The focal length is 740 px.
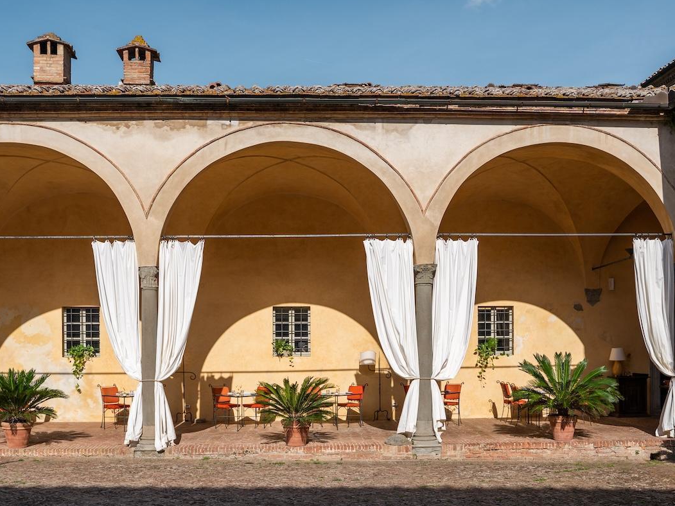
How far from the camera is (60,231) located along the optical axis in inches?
608

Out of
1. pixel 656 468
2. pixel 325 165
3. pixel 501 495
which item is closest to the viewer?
pixel 501 495

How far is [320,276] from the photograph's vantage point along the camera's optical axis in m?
15.5

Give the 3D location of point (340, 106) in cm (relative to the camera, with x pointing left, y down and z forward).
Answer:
(-4, -231, 1160)

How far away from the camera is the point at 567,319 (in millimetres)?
15789

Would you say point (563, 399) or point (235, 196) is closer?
point (563, 399)

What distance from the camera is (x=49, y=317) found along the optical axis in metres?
15.3

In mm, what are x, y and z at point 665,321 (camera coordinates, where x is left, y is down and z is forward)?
(-5382, 1121, 12206)

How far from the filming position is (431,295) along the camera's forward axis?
1179 cm

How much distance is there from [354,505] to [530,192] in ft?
28.0

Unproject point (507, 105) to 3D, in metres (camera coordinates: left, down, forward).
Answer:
(-2.69, -2.34, 11.70)

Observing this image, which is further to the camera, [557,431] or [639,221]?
[639,221]

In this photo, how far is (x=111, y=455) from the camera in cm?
1157

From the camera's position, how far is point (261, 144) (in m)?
11.8

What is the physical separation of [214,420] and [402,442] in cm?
458

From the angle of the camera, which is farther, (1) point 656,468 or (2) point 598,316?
(2) point 598,316

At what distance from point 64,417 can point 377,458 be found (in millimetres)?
7244

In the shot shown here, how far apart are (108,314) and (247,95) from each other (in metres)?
4.12

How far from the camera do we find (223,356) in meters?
15.3

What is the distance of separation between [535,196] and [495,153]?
3709 mm

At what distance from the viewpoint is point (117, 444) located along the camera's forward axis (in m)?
12.1

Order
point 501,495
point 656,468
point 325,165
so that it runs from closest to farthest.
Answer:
point 501,495, point 656,468, point 325,165

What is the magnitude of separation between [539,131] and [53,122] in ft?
25.4
